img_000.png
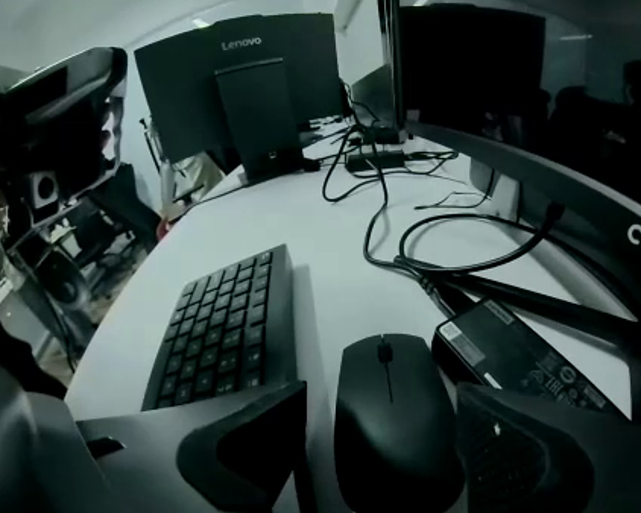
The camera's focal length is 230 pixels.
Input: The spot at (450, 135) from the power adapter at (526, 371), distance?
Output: About 18.5 centimeters, straight-line.
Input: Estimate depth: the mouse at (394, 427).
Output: Approximately 8.0 centimeters.
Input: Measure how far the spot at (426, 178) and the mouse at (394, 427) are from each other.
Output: I'd say 42.2 centimeters.
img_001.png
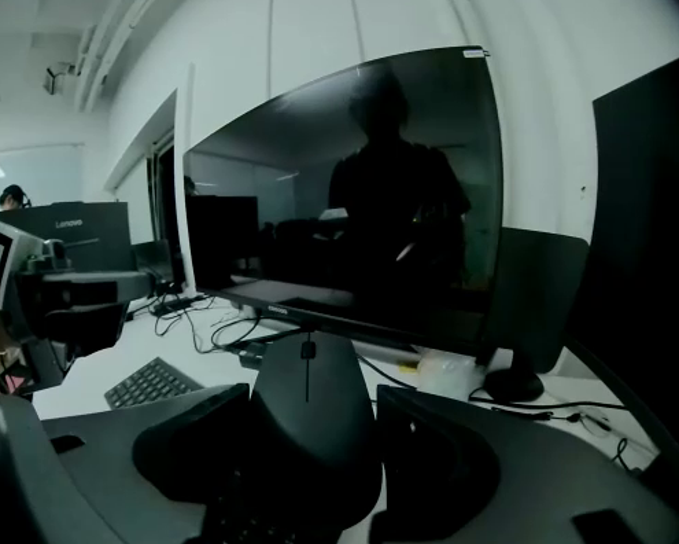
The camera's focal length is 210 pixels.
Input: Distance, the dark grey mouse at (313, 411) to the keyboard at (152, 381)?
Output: Estimated: 36.9 centimeters.
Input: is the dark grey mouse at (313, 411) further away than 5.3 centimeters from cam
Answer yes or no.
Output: Yes
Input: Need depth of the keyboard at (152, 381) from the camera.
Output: The keyboard at (152, 381) sits about 24.1 centimeters away.
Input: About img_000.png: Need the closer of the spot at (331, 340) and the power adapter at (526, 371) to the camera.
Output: Looks like the power adapter at (526, 371).
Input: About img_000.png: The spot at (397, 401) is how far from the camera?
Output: Close to 9.1 centimeters.
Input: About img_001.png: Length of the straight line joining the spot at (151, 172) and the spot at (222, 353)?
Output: Around 176.1 centimeters.
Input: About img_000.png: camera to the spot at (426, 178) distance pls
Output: Maybe 39.4 centimeters.
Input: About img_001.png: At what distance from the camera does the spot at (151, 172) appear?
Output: Its depth is about 117.1 centimeters.
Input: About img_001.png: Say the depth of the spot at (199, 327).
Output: Maybe 48.3 centimeters.
